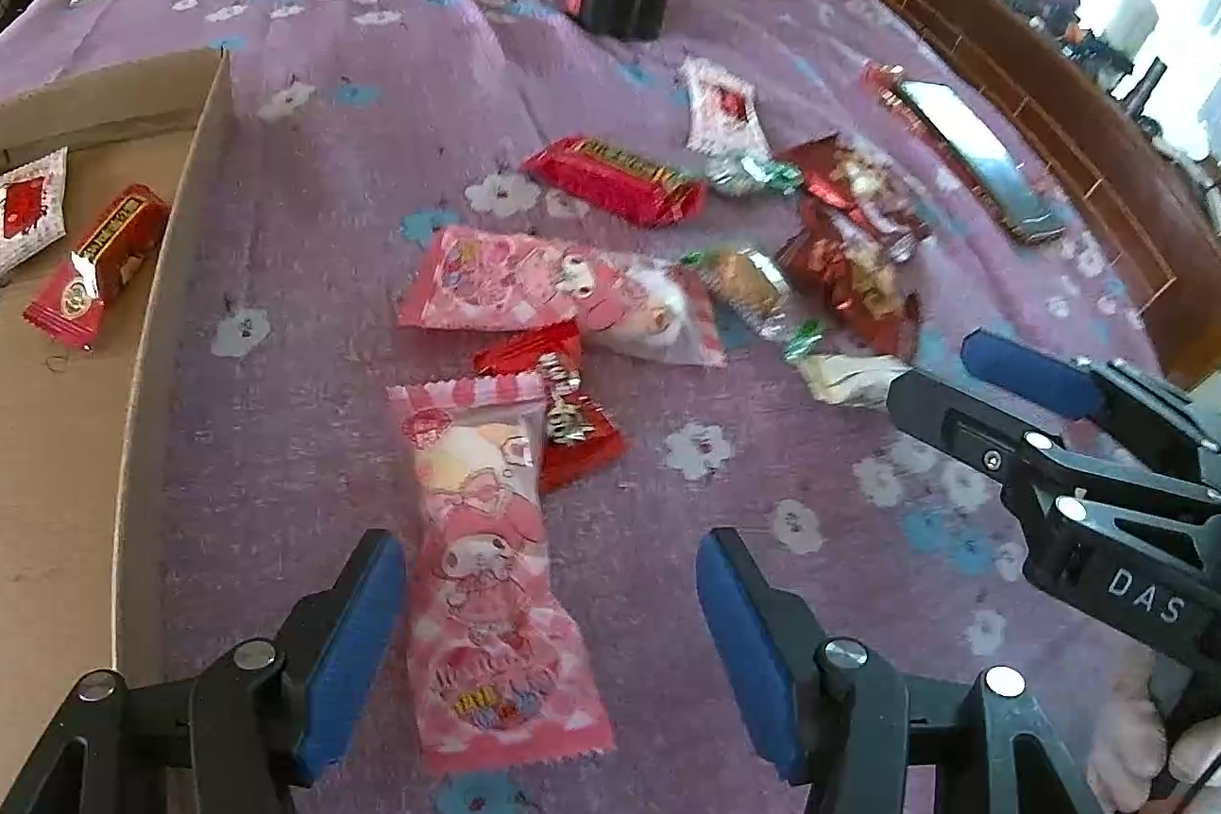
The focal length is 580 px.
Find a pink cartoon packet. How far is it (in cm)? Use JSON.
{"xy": [501, 682], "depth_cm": 11.0}
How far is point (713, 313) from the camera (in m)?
0.184
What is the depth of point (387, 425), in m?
0.154
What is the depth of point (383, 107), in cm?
22.2
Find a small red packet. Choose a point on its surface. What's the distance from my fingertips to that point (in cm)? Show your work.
Where the fingertips would meet: pixel (549, 539), depth ≈ 13.1 cm
Small red packet: pixel (643, 192), depth ≈ 20.3 cm
Ahead = object depth − fingertip depth = 20.3 − 13.1 = 7.2 cm
Right of the fingertips ≈ 3.4 cm
Down from the fingertips ≈ -10.6 cm
Total distance = √(ahead² + right² + down²) = √(7.2² + 3.4² + (-10.6)²) = 13.3 cm
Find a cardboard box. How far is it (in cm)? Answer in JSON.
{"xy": [56, 490], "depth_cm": 11.9}
